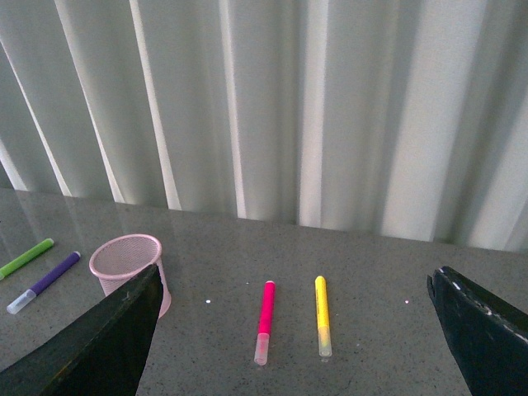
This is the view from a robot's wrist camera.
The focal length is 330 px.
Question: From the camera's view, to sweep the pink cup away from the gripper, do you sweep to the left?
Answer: yes

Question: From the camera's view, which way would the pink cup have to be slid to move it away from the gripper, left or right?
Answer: left

